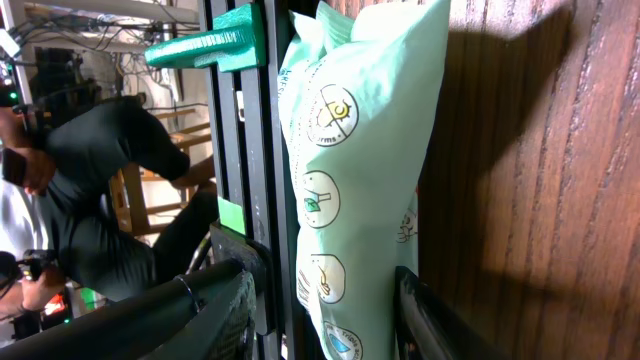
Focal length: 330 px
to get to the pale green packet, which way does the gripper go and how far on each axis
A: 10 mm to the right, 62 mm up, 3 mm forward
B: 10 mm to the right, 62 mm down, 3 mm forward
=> A: 10 mm to the right, 62 mm up, 3 mm forward
